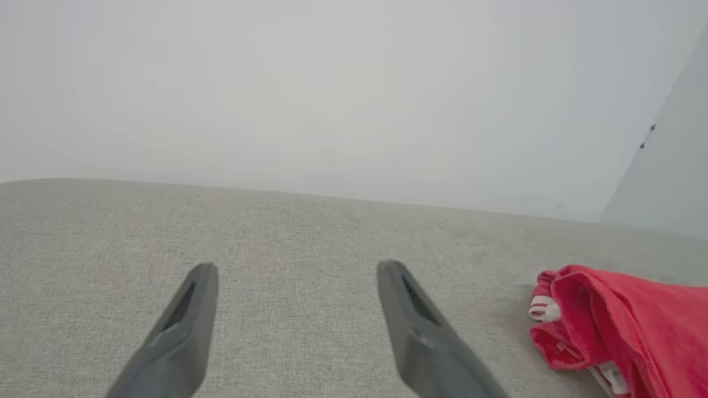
- How far away does pixel 550,2 sit from the point where this was shot?
- 63.3 centimetres
- Now find how far pixel 684,340 is from pixel 550,2.
- 52.6 centimetres
- Kindly provide the distance between pixel 470,375 and pixel 679,356.
- 28.7 centimetres
- Tell me how far into the scene pixel 684,340 sits, measured from the camera.
- 28.5 centimetres
- What distance separates pixel 345,116 from pixel 321,138?
- 5.0 centimetres
- Please tell me the depth of pixel 345,116 as seen from the camera.
- 63.4 centimetres
- Does the gap between the lens and pixel 470,375 exceed 15 centimetres?
- no
- I want to know how far pixel 679,356 is from the camera.
- 27.4 centimetres
